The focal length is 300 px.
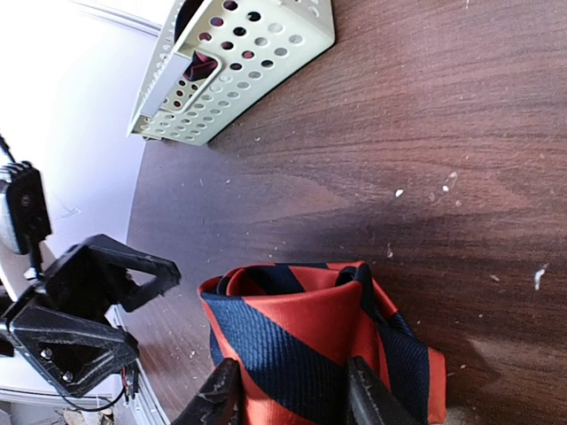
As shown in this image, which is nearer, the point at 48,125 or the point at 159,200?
the point at 159,200

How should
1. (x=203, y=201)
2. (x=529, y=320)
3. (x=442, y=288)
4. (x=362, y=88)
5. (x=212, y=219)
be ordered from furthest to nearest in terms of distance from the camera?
(x=203, y=201) → (x=212, y=219) → (x=362, y=88) → (x=442, y=288) → (x=529, y=320)

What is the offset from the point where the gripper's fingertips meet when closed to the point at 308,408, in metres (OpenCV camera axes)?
(0.004, 0.001, -0.021)

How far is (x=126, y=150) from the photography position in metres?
0.645

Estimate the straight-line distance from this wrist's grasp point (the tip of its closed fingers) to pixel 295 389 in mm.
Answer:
21

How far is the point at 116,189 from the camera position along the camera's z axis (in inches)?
24.92

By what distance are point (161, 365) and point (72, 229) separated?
0.453m

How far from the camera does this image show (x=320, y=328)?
76 mm

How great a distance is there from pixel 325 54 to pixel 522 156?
0.456 ft

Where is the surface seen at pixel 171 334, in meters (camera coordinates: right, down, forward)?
(-0.129, 0.138, 0.299)

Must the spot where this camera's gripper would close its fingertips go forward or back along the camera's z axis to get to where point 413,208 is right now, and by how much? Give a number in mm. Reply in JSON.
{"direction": "forward", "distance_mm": 22}

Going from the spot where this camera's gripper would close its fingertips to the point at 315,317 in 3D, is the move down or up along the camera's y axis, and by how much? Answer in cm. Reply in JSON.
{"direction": "up", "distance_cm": 2.6}

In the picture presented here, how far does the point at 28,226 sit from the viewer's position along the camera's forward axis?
0.141 m

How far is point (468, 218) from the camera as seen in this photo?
0.095 m

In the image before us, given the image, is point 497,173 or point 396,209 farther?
point 396,209

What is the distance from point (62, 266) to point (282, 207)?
0.158 metres

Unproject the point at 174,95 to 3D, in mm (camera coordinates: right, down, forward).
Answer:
(-88, -90, 211)

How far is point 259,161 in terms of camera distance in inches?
8.43

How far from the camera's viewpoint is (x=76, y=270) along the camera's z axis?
177 millimetres

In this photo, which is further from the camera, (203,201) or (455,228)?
(203,201)

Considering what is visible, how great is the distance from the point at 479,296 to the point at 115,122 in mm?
763

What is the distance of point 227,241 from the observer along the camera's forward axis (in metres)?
0.229

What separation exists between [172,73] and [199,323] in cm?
20.4

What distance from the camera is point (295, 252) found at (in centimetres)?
16.5

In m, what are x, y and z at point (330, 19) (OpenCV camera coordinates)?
(0.028, -0.125, 0.167)

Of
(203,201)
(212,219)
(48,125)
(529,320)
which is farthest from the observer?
(48,125)

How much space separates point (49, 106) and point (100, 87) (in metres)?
0.138
